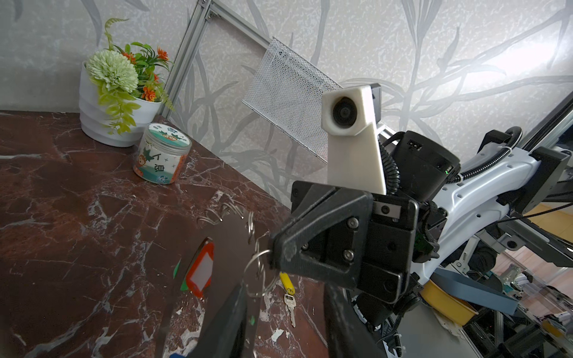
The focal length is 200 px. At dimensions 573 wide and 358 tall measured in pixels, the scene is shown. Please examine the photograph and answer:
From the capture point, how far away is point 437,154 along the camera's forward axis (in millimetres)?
191

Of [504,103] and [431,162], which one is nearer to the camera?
[431,162]

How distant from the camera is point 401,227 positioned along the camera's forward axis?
0.15m

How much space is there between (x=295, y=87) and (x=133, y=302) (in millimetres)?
607

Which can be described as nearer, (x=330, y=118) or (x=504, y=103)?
(x=330, y=118)

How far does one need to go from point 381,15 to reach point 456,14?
199 mm

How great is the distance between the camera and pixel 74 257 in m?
0.23

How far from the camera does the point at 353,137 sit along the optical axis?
0.16 metres

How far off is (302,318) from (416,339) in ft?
1.20

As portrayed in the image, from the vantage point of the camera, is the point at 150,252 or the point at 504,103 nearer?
the point at 150,252

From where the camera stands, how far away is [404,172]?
0.672 feet

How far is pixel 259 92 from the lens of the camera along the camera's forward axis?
2.119ft

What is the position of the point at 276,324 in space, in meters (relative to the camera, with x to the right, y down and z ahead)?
(-0.014, 0.216, 0.317)

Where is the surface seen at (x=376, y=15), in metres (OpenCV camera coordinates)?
(0.265, -0.443, 0.584)

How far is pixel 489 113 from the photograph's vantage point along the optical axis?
606 mm

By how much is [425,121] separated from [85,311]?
0.83m

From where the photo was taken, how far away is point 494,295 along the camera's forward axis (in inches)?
23.29

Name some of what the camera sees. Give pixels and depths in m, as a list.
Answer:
- keys (289, 305): 0.362 m
- narrow yellow tag (286, 280): 0.400 m
